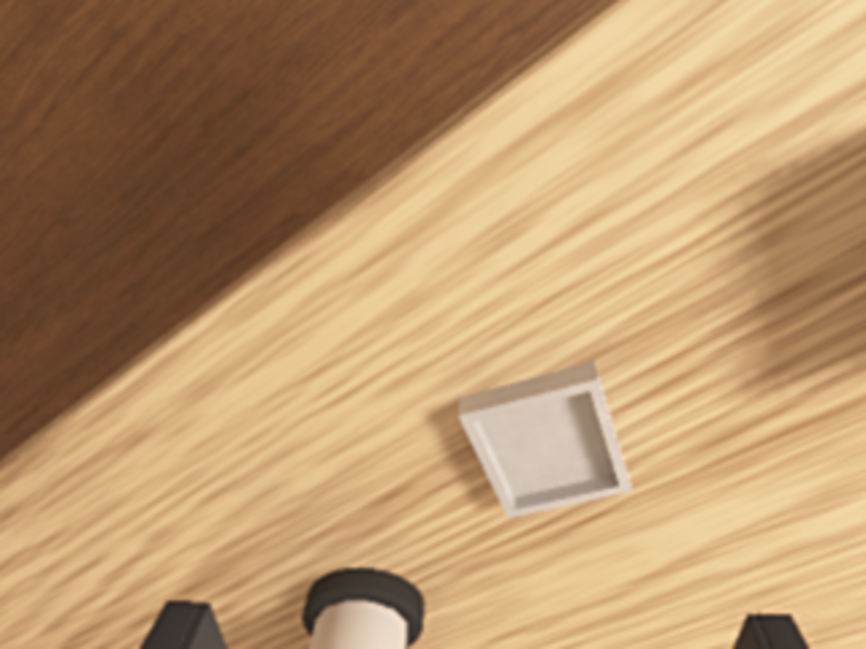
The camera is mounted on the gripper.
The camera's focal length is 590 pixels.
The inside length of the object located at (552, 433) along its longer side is 0.077m.
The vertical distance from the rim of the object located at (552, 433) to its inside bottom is 0.010m.
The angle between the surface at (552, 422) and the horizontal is 0°.
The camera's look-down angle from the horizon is 58°.
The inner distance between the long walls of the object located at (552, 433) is 0.066m.
